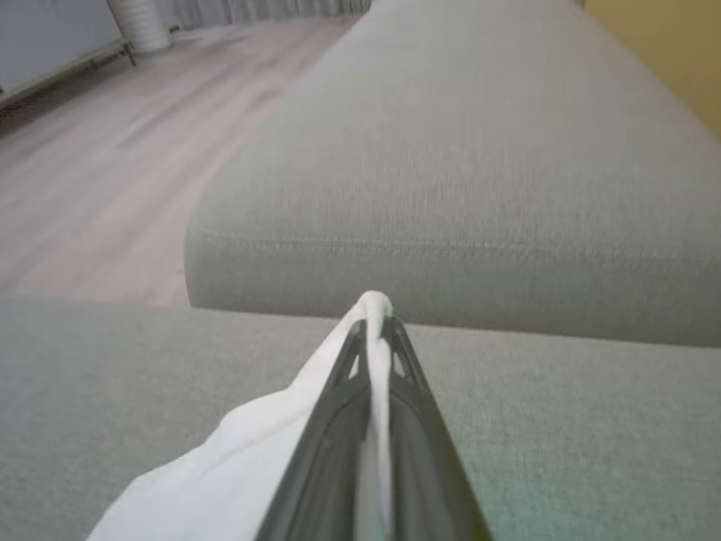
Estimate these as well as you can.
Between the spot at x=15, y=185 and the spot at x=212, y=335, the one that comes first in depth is the spot at x=212, y=335.
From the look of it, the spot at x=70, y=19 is 200 cm from the camera.
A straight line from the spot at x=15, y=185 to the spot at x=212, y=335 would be 163 cm long.
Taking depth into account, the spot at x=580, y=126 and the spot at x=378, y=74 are 28 cm apart.
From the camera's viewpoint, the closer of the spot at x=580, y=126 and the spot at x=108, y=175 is the spot at x=580, y=126.
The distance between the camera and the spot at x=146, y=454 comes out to 15 cm.
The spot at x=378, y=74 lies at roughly 53 cm from the camera.
